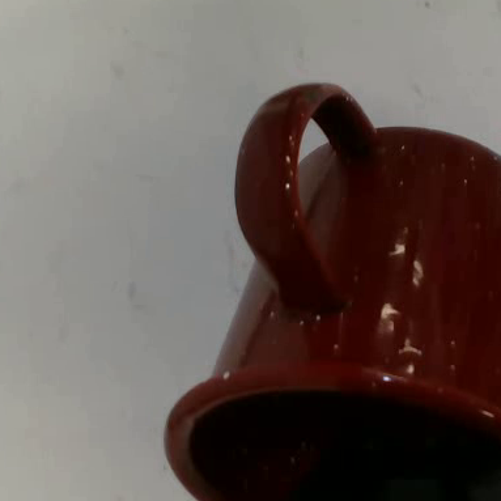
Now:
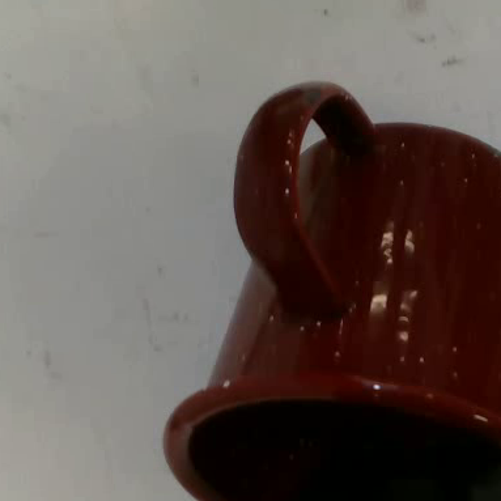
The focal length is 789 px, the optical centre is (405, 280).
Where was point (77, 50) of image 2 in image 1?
[197, 17]
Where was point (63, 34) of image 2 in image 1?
[185, 2]
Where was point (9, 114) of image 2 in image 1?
[128, 68]
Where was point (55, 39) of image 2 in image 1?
[177, 6]
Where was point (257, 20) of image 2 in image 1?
[364, 6]
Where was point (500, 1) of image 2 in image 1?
out of view
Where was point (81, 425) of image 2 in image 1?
[164, 355]
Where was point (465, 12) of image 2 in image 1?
out of view
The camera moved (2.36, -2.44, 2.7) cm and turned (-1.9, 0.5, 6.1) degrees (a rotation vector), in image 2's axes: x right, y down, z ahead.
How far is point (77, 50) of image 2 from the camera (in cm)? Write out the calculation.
Same point in image 1: (197, 17)
Lens distortion: too large to triangulate
Estimated depth: about 31.6 cm
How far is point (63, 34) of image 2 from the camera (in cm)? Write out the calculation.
Same point in image 1: (185, 2)
Lens distortion: small
Corrected for the turn = (185, 2) rotated by (1.9, -0.5, -6.1) degrees = (145, -3)
Disparity in x = 145 - 63 = 82 px
Pixels from centre = 145 - 405 = -260 px
Depth = (focal length * move right - pixels from centre * move ahead) / disparity = (789 * 2.36 - (-260) * 2.7) / 82 = (1862.04 - (-702)) / 82 = 2564.04 / 82 = 31.3 cm
